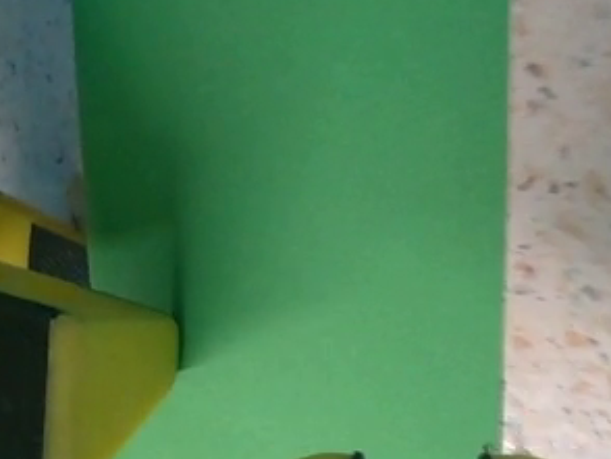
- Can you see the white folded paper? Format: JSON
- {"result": false}
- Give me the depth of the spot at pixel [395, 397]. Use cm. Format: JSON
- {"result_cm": 14.7}
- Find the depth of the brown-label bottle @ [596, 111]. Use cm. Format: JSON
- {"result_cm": null}
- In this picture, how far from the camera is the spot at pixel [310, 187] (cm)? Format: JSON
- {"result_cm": 15.1}
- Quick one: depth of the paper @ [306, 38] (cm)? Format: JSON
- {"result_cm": 14.6}
